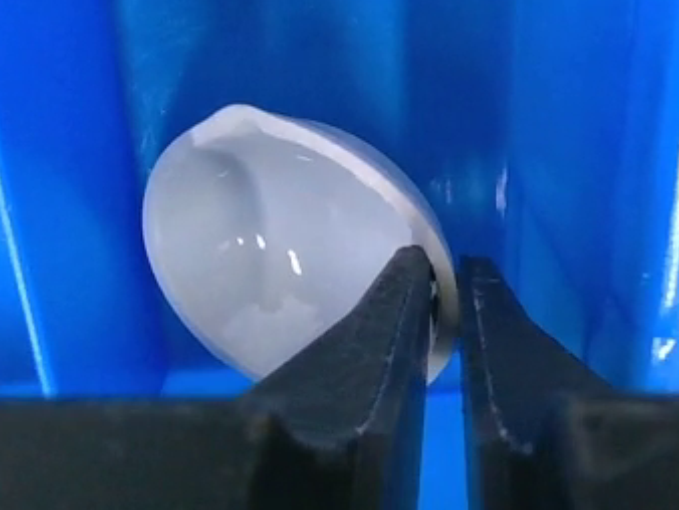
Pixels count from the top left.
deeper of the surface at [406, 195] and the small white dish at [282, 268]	The small white dish at [282, 268].
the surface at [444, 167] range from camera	0.17 m.
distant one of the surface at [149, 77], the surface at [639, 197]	The surface at [149, 77].
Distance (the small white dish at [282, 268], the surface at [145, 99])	0.04 m.
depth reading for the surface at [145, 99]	0.16 m.
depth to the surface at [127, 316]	0.16 m.
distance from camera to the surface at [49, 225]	0.13 m.
